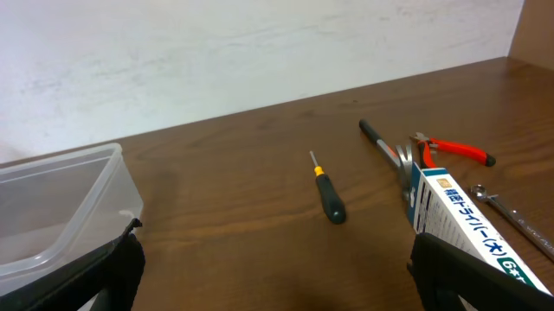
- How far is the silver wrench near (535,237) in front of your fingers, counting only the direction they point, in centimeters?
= 12.7
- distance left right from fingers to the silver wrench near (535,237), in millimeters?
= right 234
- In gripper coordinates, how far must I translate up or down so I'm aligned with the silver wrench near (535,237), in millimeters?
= down 100
